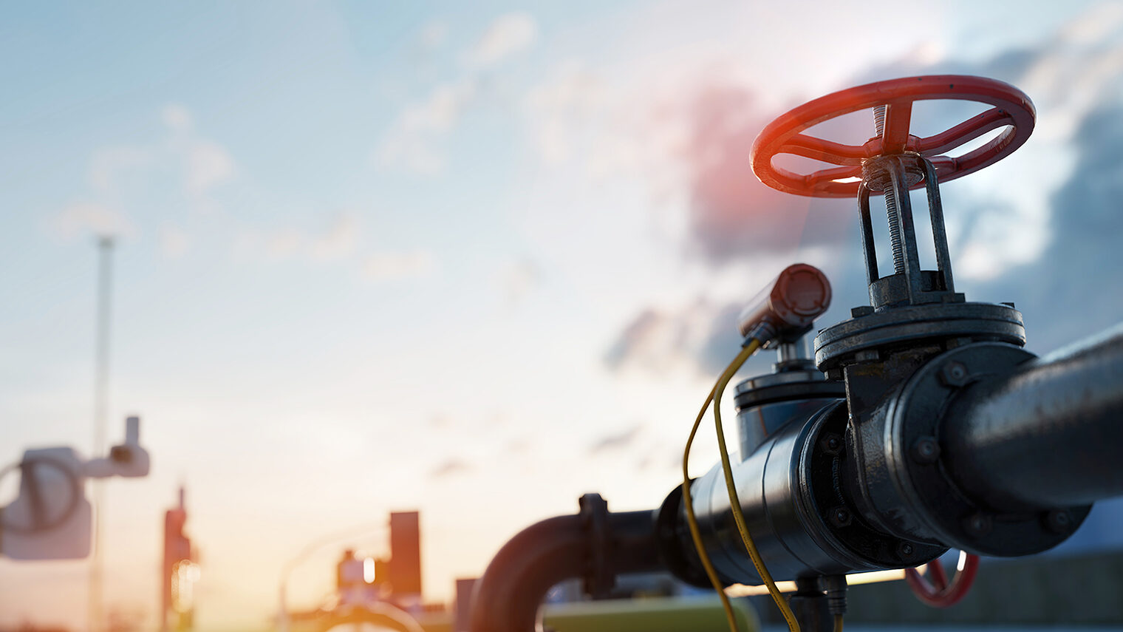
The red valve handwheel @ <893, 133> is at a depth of 1.59 metres.
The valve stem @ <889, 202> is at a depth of 1.60 metres.
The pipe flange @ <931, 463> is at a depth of 1.38 metres.
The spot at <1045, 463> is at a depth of 1.24 metres.
